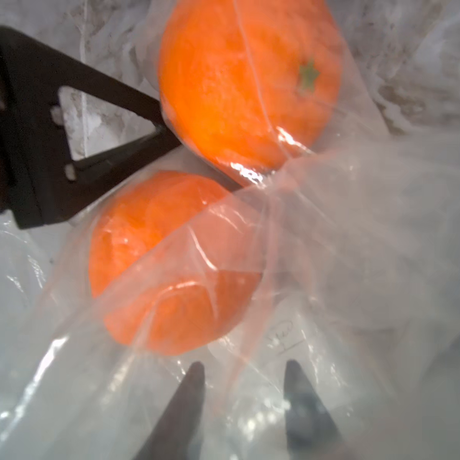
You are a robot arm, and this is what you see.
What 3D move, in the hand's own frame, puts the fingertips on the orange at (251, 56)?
0.002m right, 0.098m up, 0.046m forward.

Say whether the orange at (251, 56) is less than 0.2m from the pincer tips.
Yes.

